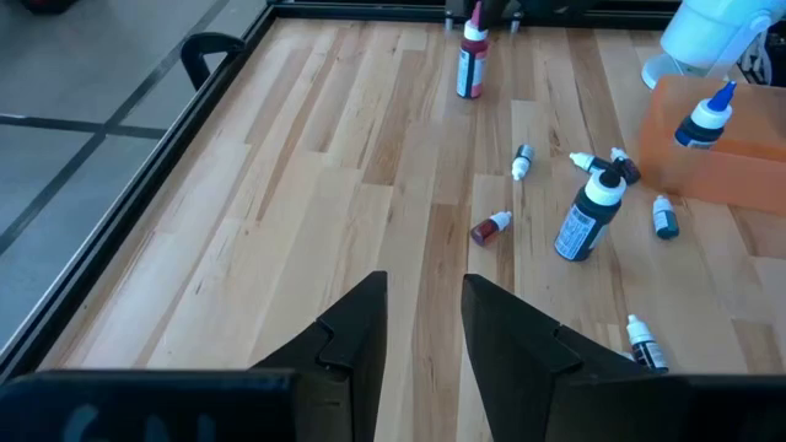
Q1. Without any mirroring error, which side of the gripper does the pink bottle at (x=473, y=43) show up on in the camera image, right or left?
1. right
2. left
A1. 1

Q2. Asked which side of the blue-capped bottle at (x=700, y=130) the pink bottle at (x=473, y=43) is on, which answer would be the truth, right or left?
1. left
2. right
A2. 1

